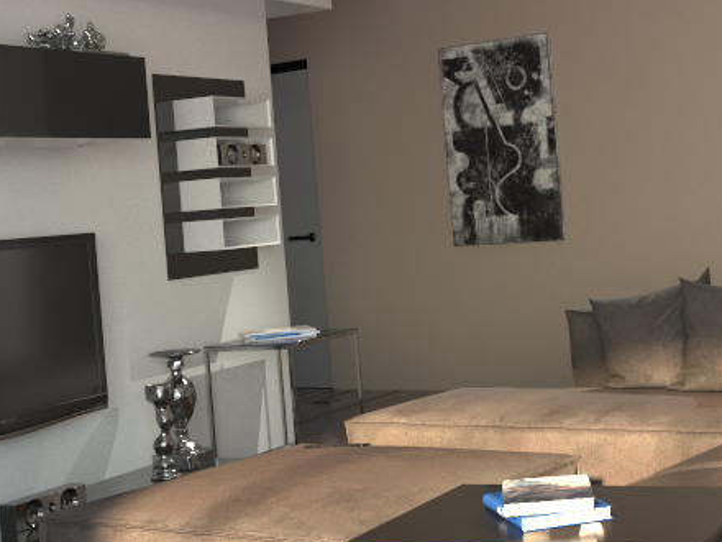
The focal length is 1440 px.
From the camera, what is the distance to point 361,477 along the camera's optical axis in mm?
3742

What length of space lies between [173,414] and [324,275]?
3378mm

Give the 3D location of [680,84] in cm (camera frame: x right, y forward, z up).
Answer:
(169, 752, 99)

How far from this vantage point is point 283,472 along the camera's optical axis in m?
3.87

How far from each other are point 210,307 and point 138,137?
48.9 inches

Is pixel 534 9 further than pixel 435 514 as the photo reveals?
Yes

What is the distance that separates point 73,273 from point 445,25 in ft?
11.5

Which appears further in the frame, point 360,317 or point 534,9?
point 360,317

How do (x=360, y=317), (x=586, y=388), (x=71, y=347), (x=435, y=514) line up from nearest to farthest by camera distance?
(x=435, y=514)
(x=586, y=388)
(x=71, y=347)
(x=360, y=317)

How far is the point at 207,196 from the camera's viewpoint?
6.43 metres

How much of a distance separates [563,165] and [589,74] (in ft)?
1.73

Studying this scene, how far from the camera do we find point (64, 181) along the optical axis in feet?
19.2

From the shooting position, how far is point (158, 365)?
633 cm

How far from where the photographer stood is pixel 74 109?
5.35 m

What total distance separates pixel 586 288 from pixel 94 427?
10.3 feet

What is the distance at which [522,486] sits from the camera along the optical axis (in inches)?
100

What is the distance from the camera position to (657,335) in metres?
4.91

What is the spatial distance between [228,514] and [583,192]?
15.5ft

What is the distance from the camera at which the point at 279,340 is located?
649 centimetres

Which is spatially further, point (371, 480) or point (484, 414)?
point (484, 414)

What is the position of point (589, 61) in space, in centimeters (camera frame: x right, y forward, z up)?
(126, 785, 115)

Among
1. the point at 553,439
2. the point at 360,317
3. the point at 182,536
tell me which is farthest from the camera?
the point at 360,317

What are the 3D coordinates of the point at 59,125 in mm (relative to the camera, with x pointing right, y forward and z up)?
(-1075, 5272, 525)
